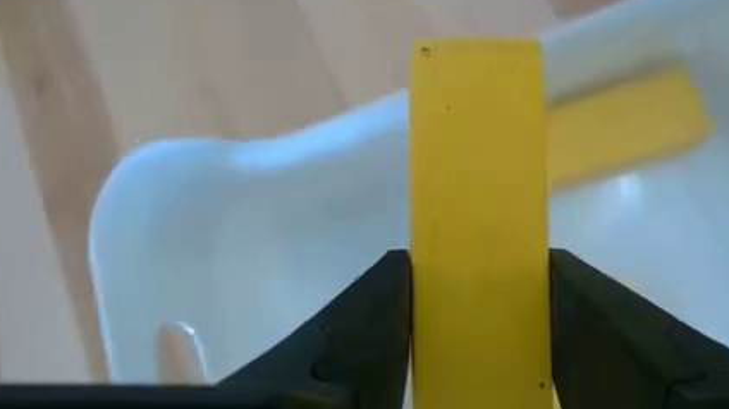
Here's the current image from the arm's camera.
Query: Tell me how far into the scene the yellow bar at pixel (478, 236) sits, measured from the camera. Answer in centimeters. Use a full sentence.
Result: The camera sees the yellow bar at pixel (478, 236) at a depth of 9.7 cm.
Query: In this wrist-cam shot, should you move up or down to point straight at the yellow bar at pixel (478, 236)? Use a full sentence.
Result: In my own camera frame, to point at the yellow bar at pixel (478, 236) I have to go up.
